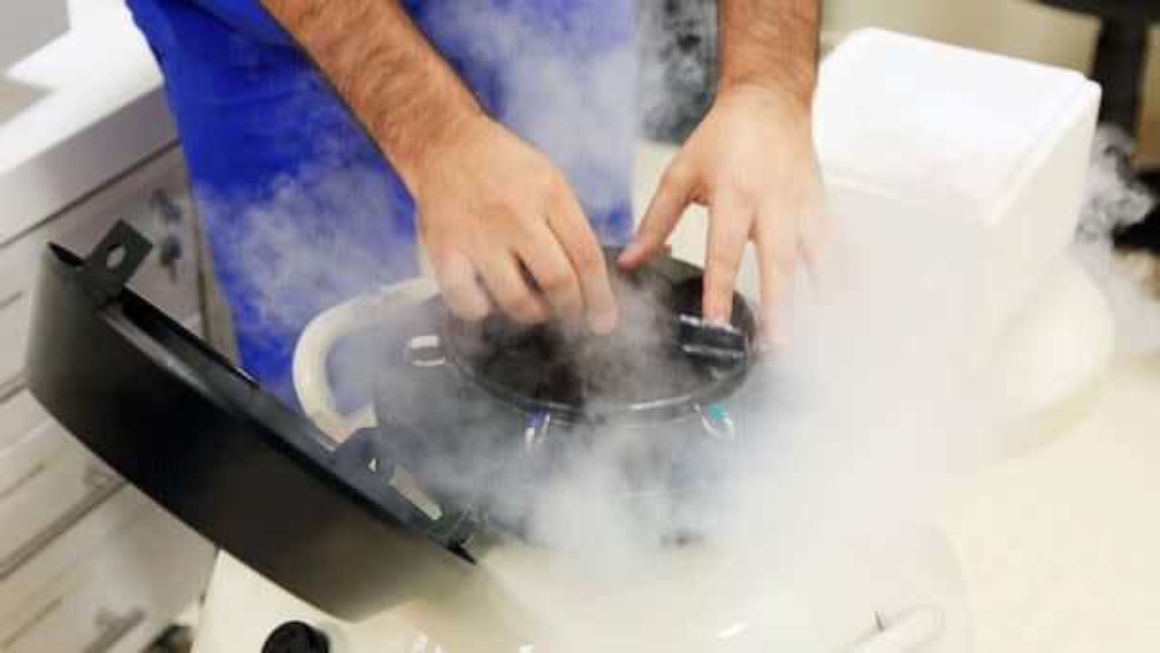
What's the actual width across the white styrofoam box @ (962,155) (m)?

I'd say 0.219m.

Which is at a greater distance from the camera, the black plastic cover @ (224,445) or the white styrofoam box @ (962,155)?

The white styrofoam box is farther.

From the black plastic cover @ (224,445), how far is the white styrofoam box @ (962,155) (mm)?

I'd say 862mm.

